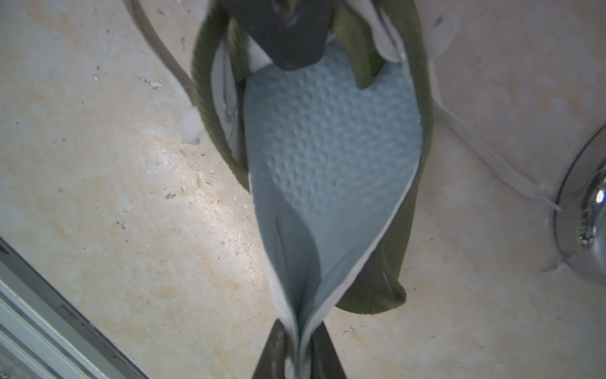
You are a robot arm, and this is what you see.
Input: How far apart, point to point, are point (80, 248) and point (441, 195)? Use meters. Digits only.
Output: 0.312
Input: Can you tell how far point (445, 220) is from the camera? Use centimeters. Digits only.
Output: 17.6
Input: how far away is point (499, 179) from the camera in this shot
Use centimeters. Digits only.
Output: 16.7
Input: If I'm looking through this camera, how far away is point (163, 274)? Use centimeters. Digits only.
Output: 19.2
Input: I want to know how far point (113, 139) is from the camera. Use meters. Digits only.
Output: 0.164
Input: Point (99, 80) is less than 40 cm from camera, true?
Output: yes
